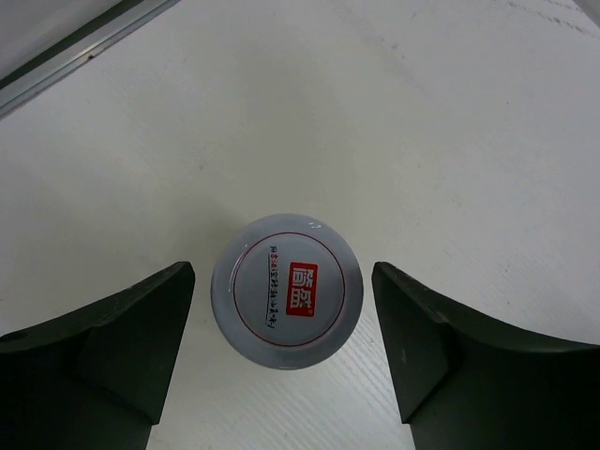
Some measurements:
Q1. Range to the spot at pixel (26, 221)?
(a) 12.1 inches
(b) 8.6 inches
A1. (b) 8.6 inches

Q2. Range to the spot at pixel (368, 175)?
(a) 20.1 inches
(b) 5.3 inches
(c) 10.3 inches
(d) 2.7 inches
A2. (c) 10.3 inches

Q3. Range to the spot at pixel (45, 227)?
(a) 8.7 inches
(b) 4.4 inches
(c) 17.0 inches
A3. (a) 8.7 inches

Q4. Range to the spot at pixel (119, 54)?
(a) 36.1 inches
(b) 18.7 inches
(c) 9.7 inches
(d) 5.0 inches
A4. (c) 9.7 inches

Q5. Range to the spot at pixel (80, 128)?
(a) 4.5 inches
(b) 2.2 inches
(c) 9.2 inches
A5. (c) 9.2 inches

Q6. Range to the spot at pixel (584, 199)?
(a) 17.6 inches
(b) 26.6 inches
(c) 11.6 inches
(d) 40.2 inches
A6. (c) 11.6 inches

